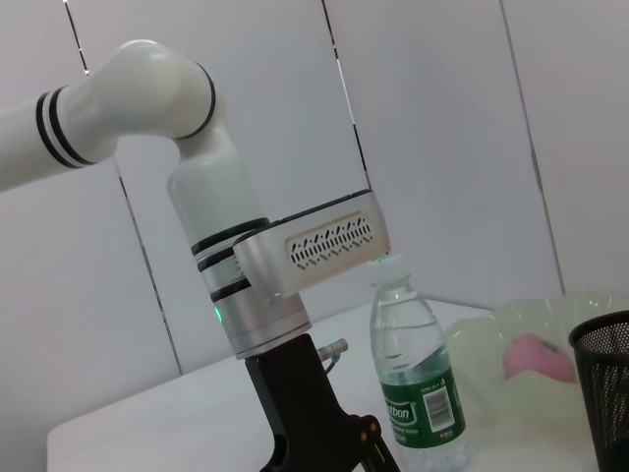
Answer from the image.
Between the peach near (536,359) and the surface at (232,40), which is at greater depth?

the surface at (232,40)

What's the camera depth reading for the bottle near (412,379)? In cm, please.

46.7 cm

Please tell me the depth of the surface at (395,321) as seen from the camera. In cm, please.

47.4 cm

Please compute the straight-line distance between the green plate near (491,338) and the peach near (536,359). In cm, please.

9.6 cm

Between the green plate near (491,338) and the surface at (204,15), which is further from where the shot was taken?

the surface at (204,15)

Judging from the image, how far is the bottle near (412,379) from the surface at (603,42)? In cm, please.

37.6 cm

